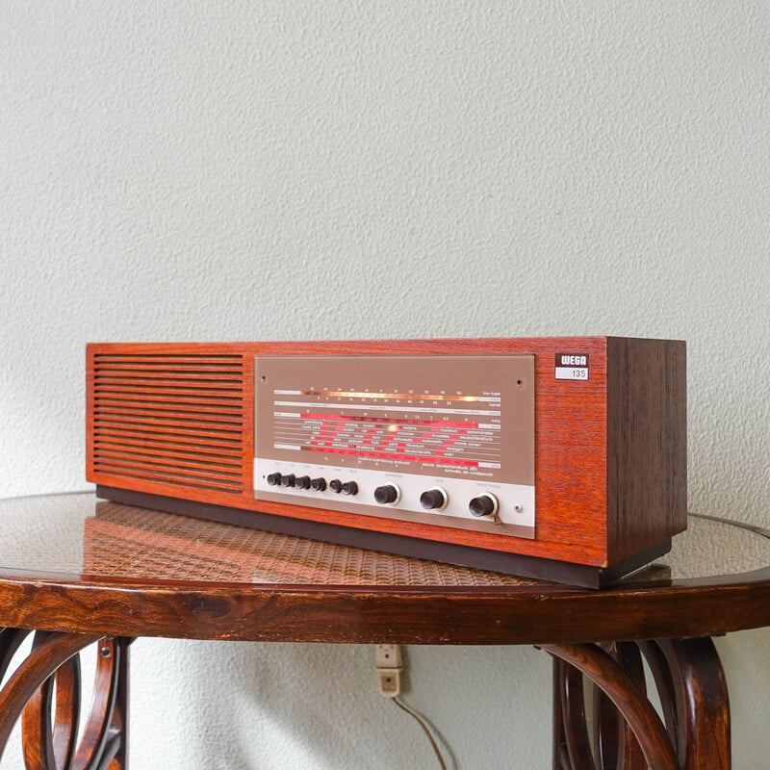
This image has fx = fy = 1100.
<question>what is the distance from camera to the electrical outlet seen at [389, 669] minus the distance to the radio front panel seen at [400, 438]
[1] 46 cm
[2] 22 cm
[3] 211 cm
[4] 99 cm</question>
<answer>[1] 46 cm</answer>
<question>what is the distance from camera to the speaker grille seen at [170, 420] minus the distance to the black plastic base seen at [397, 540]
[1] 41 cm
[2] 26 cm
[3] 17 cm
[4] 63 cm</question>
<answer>[3] 17 cm</answer>
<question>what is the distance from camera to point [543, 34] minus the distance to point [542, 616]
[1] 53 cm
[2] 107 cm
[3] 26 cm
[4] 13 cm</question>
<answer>[1] 53 cm</answer>
